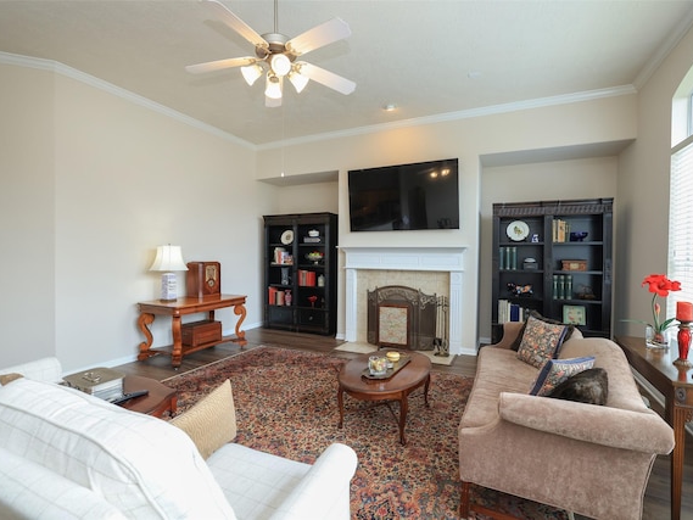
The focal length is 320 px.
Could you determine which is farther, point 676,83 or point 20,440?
point 676,83

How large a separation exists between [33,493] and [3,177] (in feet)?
12.2

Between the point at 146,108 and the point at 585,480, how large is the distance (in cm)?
517

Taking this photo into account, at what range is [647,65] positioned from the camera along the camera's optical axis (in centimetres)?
288

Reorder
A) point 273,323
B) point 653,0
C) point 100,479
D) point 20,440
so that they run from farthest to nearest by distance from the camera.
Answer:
point 273,323 → point 653,0 → point 20,440 → point 100,479

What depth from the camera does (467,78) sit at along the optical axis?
325 centimetres

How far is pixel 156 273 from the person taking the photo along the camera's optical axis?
4170 millimetres

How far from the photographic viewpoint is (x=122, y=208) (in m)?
3.81

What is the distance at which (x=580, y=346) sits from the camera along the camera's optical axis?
7.30ft

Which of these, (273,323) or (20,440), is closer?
(20,440)

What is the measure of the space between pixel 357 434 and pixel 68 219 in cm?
347

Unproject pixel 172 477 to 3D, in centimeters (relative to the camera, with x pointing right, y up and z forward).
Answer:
(-34, -43, 64)

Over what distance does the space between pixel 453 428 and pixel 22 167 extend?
4442mm

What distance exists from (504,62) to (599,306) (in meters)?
3.00

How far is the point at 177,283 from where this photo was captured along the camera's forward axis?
13.9 feet

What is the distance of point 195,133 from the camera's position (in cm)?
458

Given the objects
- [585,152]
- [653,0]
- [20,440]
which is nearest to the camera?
[20,440]

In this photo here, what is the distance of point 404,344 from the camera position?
14.0 feet

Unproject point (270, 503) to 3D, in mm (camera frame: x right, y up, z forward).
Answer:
(-254, -828, 1104)

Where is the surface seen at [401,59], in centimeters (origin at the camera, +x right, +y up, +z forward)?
(51, 186, 296)

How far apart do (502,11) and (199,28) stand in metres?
2.35

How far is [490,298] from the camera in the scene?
450 cm

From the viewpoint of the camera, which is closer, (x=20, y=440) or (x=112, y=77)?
(x=20, y=440)
